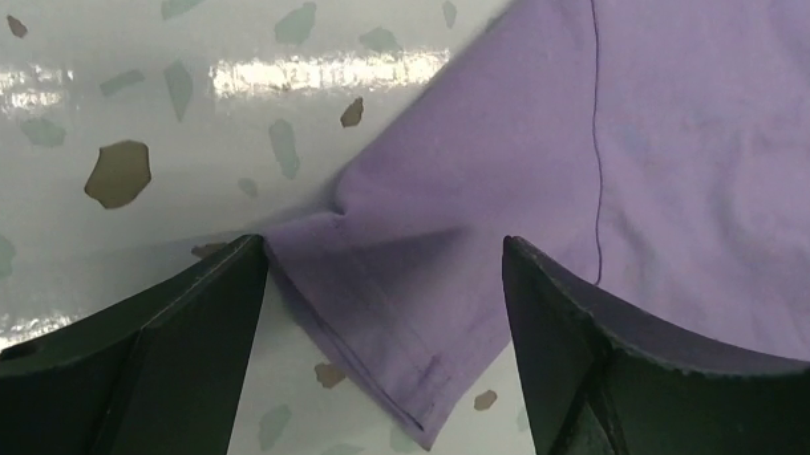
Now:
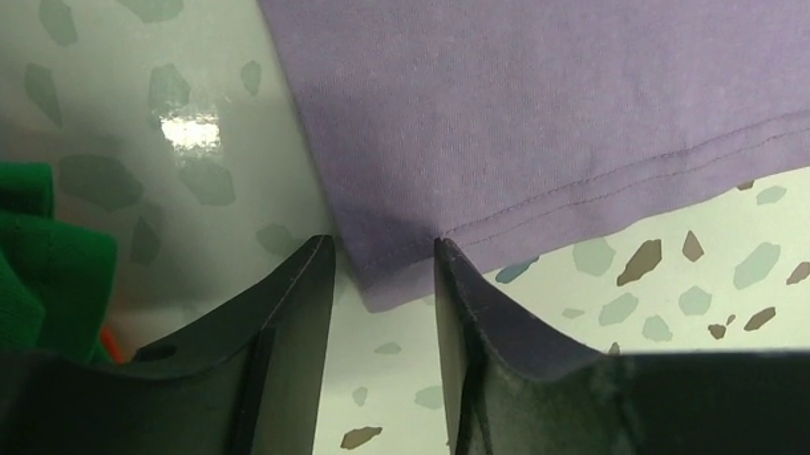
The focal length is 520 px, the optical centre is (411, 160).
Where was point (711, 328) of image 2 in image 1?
out of view
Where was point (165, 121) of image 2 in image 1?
out of view
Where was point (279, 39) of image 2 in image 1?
out of view
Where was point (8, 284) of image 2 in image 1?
moved
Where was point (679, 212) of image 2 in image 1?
out of view
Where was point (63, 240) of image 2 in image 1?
out of view
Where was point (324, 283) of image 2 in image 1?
on the gripper
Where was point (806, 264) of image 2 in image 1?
out of view
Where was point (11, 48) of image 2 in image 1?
out of view
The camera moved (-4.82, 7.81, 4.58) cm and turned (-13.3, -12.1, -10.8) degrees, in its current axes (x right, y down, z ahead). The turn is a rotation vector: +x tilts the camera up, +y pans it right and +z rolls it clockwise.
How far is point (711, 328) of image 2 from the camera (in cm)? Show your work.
In image 1: out of view, so can't triangulate
Depth ≈ 19.8 cm
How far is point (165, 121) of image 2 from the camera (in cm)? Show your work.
In image 1: out of view, so can't triangulate
Depth ≈ 12.9 cm
